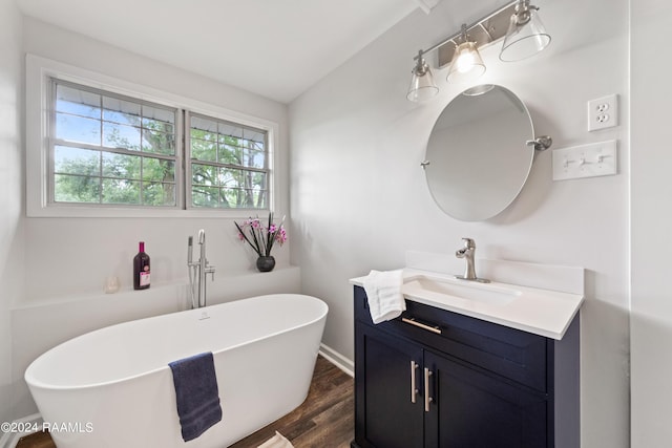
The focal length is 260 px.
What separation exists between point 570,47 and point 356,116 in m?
1.29

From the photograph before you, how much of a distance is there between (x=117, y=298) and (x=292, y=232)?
5.14ft

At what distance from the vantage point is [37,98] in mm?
1725

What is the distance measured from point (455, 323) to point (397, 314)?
235mm

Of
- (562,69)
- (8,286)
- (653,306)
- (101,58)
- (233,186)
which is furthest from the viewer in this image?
(233,186)

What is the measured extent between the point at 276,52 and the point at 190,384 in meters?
2.31

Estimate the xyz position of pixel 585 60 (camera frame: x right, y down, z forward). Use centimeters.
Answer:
(103, -67, 107)

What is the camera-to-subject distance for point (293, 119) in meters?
2.87

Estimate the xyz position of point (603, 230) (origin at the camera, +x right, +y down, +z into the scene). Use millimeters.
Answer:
(1067, 25, 1037)

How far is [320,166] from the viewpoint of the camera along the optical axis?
2463 millimetres

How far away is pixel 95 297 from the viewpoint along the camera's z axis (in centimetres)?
177

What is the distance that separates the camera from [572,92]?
3.60 feet

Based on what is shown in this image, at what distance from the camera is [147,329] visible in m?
1.82

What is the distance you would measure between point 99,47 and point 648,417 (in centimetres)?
364

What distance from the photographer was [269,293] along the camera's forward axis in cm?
257

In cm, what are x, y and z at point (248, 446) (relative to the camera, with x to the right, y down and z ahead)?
(-49, 124, 145)

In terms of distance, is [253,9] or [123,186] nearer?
[253,9]

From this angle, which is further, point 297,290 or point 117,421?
point 297,290

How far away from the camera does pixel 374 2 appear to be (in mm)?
1618

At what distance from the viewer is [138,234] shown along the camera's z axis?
6.84 ft

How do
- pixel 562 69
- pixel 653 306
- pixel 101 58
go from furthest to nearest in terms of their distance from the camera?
pixel 101 58 → pixel 562 69 → pixel 653 306

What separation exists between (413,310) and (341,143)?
154 centimetres

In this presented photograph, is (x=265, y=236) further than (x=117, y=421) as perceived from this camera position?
Yes
